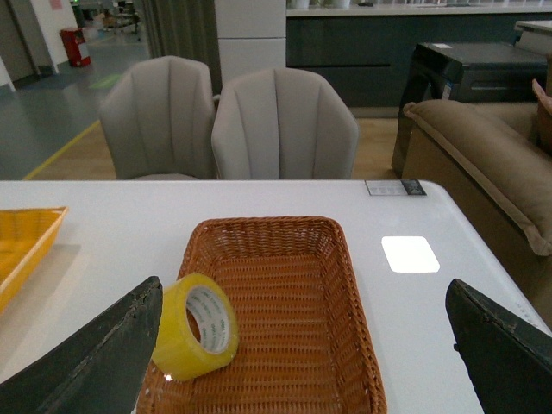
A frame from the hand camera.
Input: What's the camera's distance to the basket at (285, 228)? Reply in plain English.
Output: 575 millimetres or so.
Input: Distance from point (260, 288) to point (353, 141)? Reply in plain English.
Output: It's about 696 millimetres.
